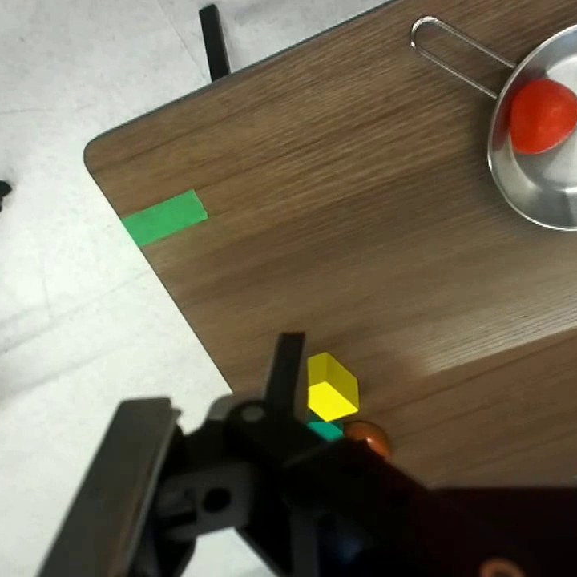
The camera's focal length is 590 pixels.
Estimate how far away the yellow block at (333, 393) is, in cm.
46.8
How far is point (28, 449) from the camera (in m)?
1.385
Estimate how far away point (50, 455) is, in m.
1.401
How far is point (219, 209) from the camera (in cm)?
41.8
